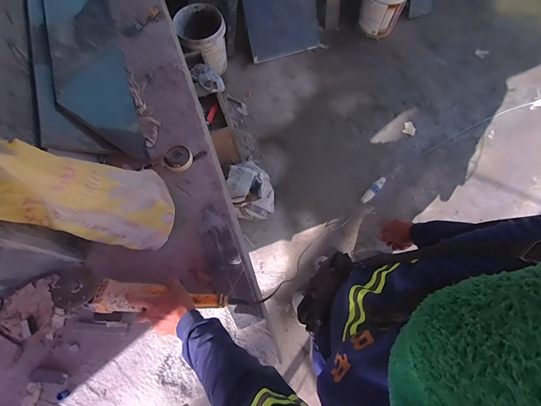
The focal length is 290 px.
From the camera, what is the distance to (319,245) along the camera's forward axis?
152.2cm

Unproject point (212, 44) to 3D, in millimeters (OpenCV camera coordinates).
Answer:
(-333, -908, 1637)

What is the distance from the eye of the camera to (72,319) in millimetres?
716

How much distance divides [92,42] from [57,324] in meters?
0.896

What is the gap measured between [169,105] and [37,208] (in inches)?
19.20

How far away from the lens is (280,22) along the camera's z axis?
186.9cm

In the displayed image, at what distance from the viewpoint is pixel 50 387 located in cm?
66.5

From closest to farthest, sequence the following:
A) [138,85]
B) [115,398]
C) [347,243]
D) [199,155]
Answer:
[115,398]
[199,155]
[138,85]
[347,243]

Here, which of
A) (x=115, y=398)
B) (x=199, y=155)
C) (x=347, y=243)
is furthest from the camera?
(x=347, y=243)

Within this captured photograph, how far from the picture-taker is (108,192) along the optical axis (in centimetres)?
59.5

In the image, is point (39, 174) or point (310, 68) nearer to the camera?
point (39, 174)

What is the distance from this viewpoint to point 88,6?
104.2 cm

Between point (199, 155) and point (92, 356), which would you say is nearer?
point (92, 356)

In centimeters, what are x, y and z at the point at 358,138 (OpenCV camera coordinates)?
(53.5, -38.9, 173.7)

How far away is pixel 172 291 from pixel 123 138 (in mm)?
503

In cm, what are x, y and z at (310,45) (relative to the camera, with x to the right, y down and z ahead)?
(27.5, -108.9, 197.3)

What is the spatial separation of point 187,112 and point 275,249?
33.66 inches

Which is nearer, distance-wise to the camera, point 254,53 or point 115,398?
point 115,398

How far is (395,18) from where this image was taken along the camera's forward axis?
1.803 metres

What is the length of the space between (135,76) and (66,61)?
0.631 feet

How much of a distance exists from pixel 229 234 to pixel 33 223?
431 millimetres

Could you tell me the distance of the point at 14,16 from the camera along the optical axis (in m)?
0.835

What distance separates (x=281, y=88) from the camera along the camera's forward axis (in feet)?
6.062
